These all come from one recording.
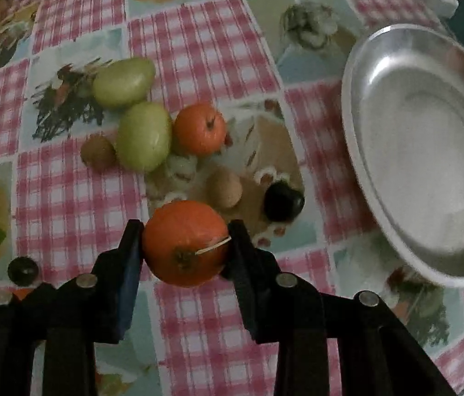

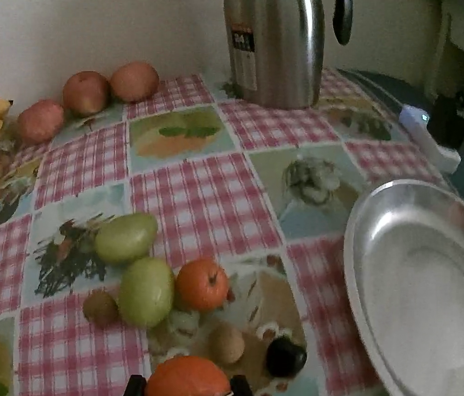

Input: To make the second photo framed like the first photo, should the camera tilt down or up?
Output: Down.
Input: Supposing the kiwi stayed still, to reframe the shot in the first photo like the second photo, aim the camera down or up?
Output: Up.
